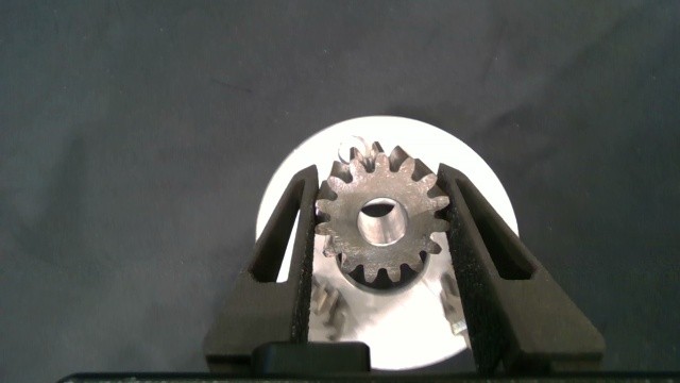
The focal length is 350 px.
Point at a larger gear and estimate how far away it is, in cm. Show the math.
Pixel: (378, 240)
Edge pixels: (340, 256), (425, 166)
Span in pixels = sqrt((425 - 340)^2 + (256 - 166)^2) = 124 px
Actual span: about 3.9 cm
Depth = focal length * actual span / span in pixels = 350 * 3.9 / 124 = 11.0 cm
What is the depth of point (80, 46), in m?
0.205
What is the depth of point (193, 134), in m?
0.201
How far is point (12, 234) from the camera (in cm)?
23.0
